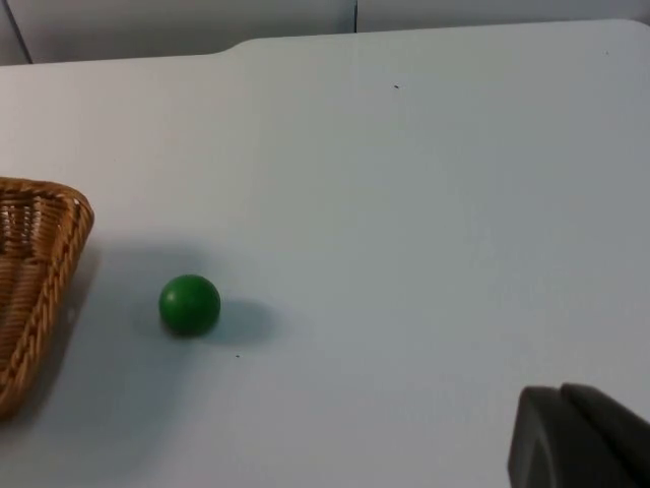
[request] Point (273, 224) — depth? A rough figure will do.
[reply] 54 cm
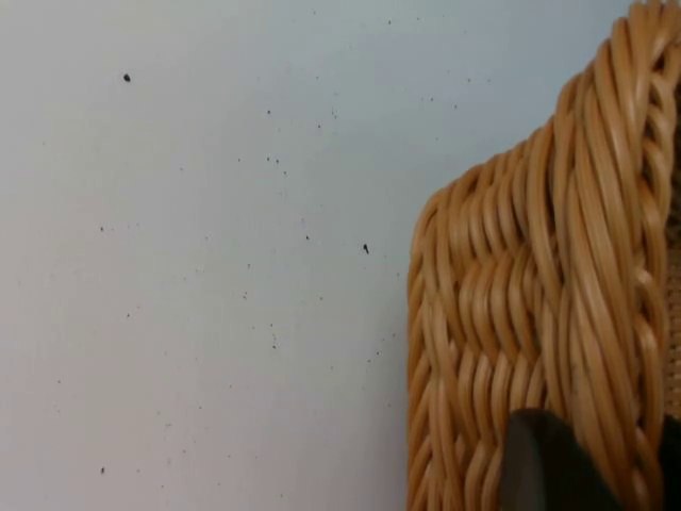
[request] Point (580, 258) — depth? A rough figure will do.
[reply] 12 cm
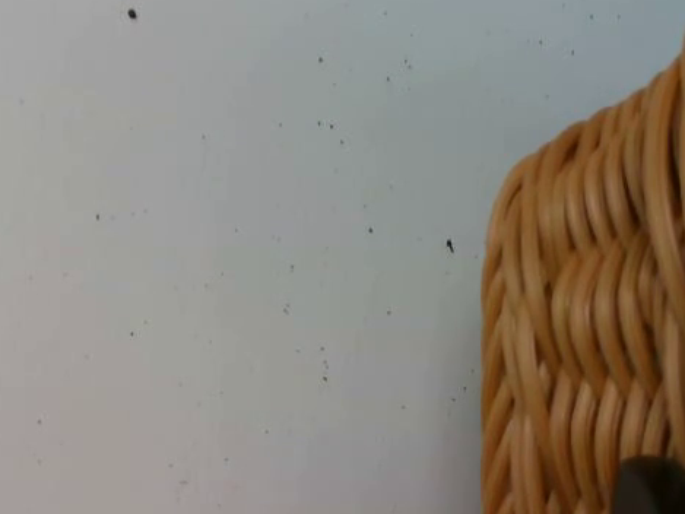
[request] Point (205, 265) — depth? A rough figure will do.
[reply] 22 cm
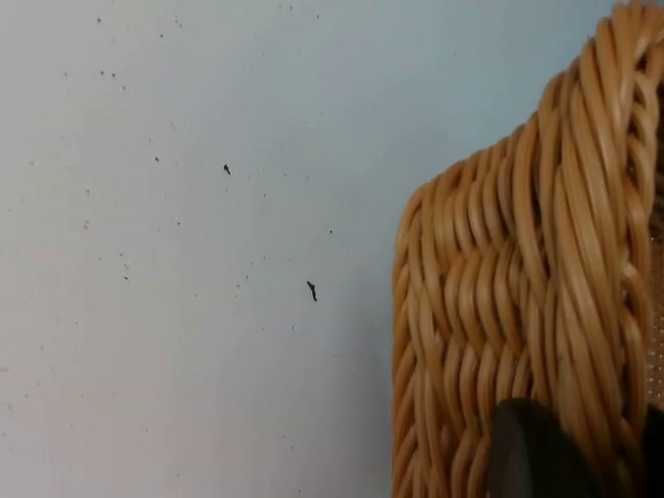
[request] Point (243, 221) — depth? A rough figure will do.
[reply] 25 cm
